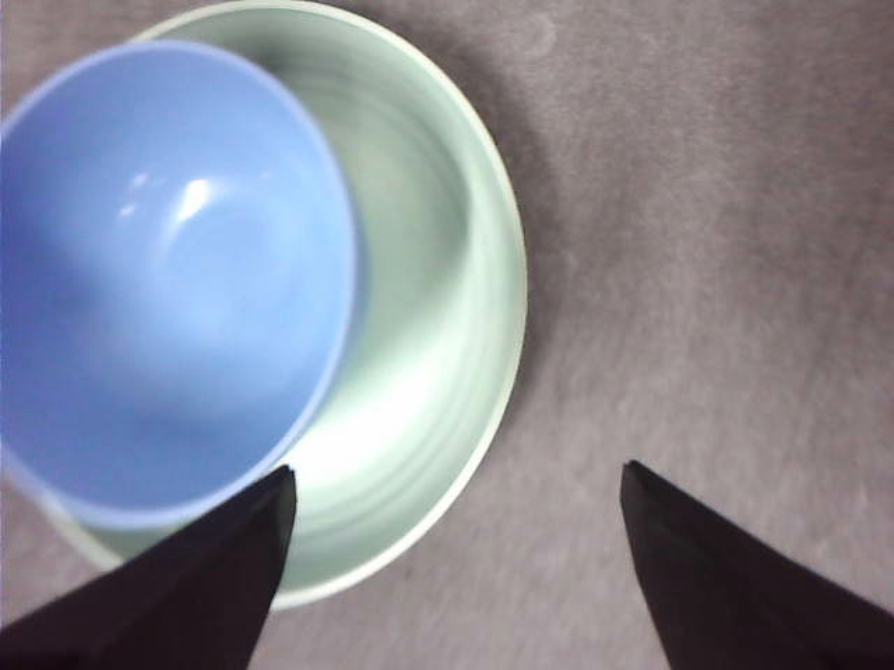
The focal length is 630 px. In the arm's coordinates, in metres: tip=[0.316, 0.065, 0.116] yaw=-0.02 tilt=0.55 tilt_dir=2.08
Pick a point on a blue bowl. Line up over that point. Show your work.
Blue bowl: at (182, 244)
Spot straight below the gripper: (540, 448)
Offset right in the picture ≈ -0.135 m
Offset up in the picture ≈ 0.073 m
Picture right, in the arm's axes = (cos(yaw), sin(yaw)) = (cos(-0.02), sin(-0.02)) = (1.000, -0.020)
Picture up, in the arm's axes = (-sin(yaw), cos(yaw)) = (0.020, 1.000)
Move = offset right × picture right + offset up × picture up = -0.135 × (1.000, -0.020) + 0.073 × (0.020, 1.000) = (-0.134, 0.076) m
Target = tip + move = (0.316, 0.065) + (-0.134, 0.076) = (0.182, 0.141) m
Distance to move = √((-0.134)² + 0.076²) = 0.154 m
Lined up before moving (within 0.02 m)? 0.154 ≥ 0.02, so no
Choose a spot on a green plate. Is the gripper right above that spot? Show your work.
Green plate: at (401, 433)
Spot straight below the gripper: (540, 448)
Offset right in the picture ≈ -0.048 m
Offset up in the picture ≈ 0.003 m
Picture right, in the arm's axes = (cos(yaw), sin(yaw)) = (cos(-0.02), sin(-0.02)) = (1.000, -0.020)
Picture up, in the arm's axes = (-sin(yaw), cos(yaw)) = (0.020, 1.000)
Move = offset right × picture right + offset up × picture up = -0.048 × (1.000, -0.020) + 0.003 × (0.020, 1.000) = (-0.048, 0.004) m
Target = tip + move = (0.316, 0.065) + (-0.048, 0.004) = (0.268, 0.069) m
Distance to move = √((-0.048)² + 0.004²) = 0.048 m
Lined up (within 0.02 m)? 0.048 ≥ 0.02, so no
